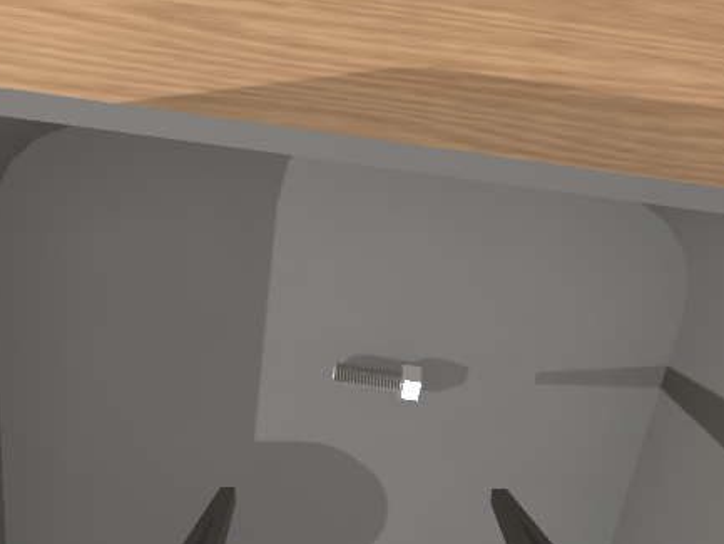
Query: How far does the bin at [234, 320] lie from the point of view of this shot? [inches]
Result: 7.3
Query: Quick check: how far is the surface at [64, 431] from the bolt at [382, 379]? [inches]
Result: 5.1
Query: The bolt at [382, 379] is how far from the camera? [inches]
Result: 7.2
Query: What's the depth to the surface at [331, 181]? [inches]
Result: 6.9
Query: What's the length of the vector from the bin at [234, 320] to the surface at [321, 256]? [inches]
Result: 1.6
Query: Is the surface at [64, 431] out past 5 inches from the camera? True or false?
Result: True.
